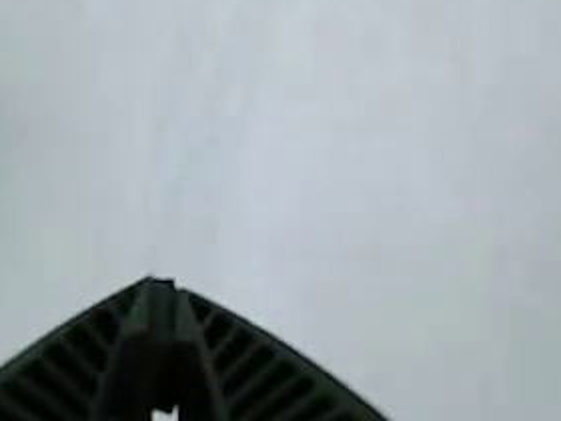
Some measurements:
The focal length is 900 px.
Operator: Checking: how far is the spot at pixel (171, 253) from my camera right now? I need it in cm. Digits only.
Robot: 23.8
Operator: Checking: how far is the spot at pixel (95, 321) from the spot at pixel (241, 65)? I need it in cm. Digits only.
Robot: 13.1
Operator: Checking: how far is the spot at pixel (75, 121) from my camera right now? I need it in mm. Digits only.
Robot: 243
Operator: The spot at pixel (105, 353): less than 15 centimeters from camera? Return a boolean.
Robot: True
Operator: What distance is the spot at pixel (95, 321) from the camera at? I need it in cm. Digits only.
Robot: 12.0
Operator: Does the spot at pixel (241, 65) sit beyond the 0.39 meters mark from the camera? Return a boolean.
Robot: False
